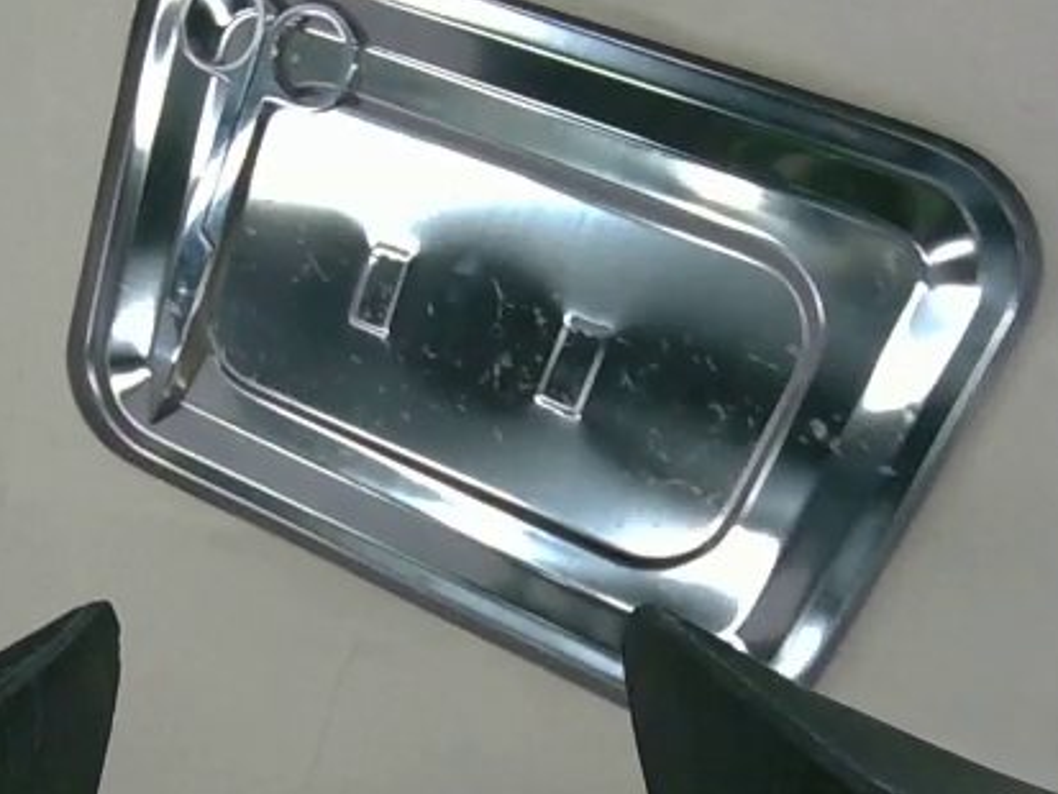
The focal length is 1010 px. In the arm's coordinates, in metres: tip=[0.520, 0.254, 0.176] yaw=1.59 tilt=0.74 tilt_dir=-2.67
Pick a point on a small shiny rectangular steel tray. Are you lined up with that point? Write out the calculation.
Small shiny rectangular steel tray: at (872, 423)
Going straight down, the gripper lands at: (572, 454)
Error right in the image ~ 0.076 m
Error up in the image ~ 0.014 m
Image right, in the arm's axes = (cos(yaw), sin(yaw)) = (cos(1.59), sin(1.59)) = (-0.019, 1.000)
Image up, in the arm's axes = (-sin(yaw), cos(yaw)) = (-1.000, -0.019)
Move = error right * image right + error up * image up = 0.076 * (-0.019, 1.000) + 0.014 * (-1.000, -0.019) = (-0.015, 0.076) m
New position = tip + move = (0.520, 0.254) + (-0.015, 0.076) = (0.505, 0.330) m
Distance to move = sqrt((-0.015)**2 + 0.076**2) = 0.077 m
Lined up (within 0.02 m)? 0.077 >= 0.02, so no
